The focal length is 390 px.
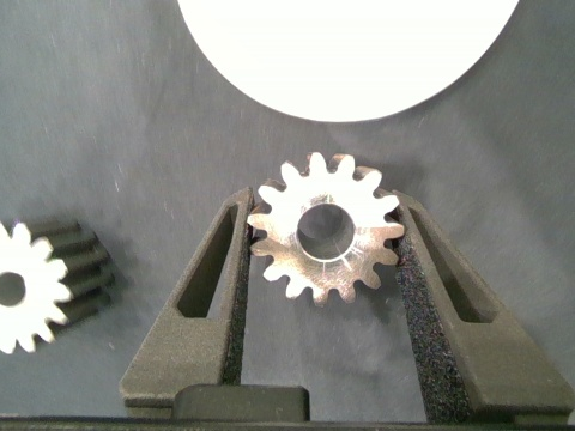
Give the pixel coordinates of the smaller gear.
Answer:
[325, 230]

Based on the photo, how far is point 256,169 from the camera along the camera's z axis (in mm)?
163

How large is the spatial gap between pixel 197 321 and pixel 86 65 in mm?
144

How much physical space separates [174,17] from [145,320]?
131 mm

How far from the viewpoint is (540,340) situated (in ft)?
0.513

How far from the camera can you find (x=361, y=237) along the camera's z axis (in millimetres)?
104

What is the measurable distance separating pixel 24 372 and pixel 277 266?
15.4cm

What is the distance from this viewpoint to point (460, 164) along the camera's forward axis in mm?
155

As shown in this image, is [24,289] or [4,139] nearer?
[24,289]

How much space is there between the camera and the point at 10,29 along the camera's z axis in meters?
0.170

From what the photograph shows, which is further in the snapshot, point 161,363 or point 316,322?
point 316,322

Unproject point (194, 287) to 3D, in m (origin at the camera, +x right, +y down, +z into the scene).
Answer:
(-0.020, 0.016, 0.086)

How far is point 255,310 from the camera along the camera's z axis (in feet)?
0.547

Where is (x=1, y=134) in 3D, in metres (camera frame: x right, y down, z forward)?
(-0.129, -0.036, 0.173)

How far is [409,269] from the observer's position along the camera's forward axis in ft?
0.324

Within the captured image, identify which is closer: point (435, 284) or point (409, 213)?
point (435, 284)

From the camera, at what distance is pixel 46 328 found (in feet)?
0.474

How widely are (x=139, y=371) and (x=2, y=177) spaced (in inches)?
6.16
